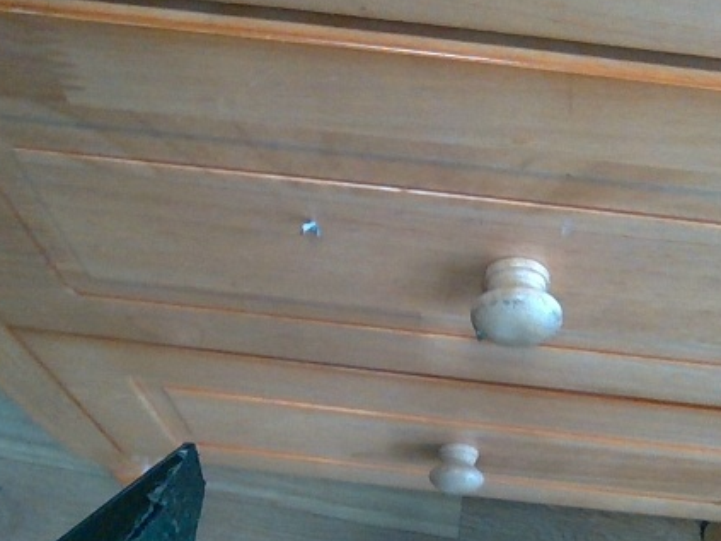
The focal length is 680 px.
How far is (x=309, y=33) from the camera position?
0.132 meters

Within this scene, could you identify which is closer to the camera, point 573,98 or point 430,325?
point 573,98

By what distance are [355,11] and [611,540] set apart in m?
0.450

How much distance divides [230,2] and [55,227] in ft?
0.320

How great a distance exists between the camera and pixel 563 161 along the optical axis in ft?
0.493

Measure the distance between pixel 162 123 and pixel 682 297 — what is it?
0.144m

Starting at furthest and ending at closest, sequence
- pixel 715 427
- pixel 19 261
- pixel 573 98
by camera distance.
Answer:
pixel 715 427
pixel 19 261
pixel 573 98

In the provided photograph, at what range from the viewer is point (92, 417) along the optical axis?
325 mm

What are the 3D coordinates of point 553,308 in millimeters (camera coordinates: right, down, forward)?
(51, 10, 176)

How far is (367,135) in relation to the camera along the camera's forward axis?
0.497 feet

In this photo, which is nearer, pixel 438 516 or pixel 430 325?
pixel 430 325

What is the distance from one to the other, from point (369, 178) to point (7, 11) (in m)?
0.079

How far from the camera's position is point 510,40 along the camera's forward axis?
12.7cm

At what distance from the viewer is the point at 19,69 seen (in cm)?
14.8

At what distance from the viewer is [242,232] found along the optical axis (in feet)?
0.611

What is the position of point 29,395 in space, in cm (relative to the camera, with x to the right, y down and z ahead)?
(-14.8, 5.6, 31.4)

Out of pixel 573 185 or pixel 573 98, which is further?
pixel 573 185

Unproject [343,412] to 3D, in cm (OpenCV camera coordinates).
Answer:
(-0.7, 6.0, 28.7)

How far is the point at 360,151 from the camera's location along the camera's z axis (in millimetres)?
156

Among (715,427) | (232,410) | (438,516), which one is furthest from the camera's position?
(438,516)

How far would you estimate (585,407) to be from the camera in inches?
10.04

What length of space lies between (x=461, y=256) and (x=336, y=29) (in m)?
0.074

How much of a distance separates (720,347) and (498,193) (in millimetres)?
101
